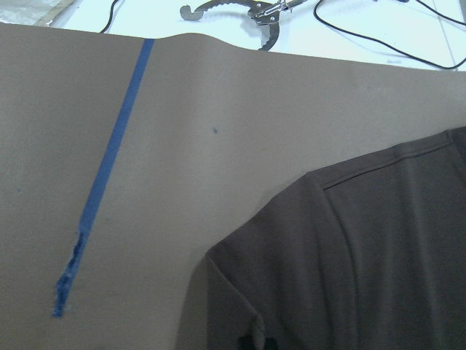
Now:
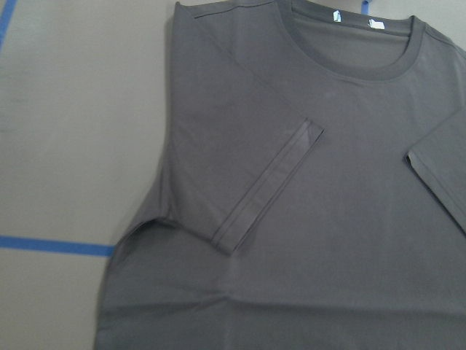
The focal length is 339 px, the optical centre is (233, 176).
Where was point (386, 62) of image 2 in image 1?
out of view
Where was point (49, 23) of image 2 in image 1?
[149, 209]
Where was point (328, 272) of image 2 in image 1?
out of view
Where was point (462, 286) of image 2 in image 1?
out of view
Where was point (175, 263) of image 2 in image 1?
out of view
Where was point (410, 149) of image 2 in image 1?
out of view
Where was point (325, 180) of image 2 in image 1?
out of view
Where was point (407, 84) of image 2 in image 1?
out of view
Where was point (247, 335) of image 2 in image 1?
out of view
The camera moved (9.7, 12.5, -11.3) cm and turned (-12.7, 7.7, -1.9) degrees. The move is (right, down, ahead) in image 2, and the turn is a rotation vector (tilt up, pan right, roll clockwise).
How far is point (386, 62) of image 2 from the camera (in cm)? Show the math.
In image 1: out of view, so can't triangulate
Estimated depth ≈ 42.1 cm
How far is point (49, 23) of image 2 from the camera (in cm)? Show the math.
In image 1: (149, 209)
Lens distortion: small
Without the rotation = (149, 209) rotated by (12.7, -7.7, 1.9) degrees = (98, 129)
Shift in y = 129 - 23 = 106 px
Pixels from centre = 129 - 176 = -47 px
Depth = (focal length × move down - pixels from centre × move ahead) / shift = (339 × 12.5 - (-47) × (-11.3)) / 106 = (4237.5 - 531.1) / 106 = 3706.4 / 106 = 35.0 cm
